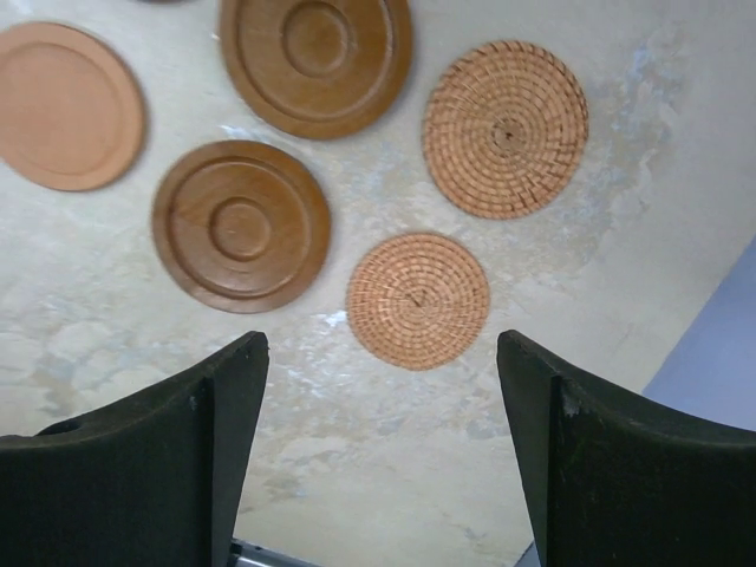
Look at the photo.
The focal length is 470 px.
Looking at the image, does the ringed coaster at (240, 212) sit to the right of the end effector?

no

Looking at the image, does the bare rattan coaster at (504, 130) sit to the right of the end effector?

yes

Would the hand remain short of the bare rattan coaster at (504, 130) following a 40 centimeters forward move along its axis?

no

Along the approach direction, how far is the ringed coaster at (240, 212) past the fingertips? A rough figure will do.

approximately 14 centimeters

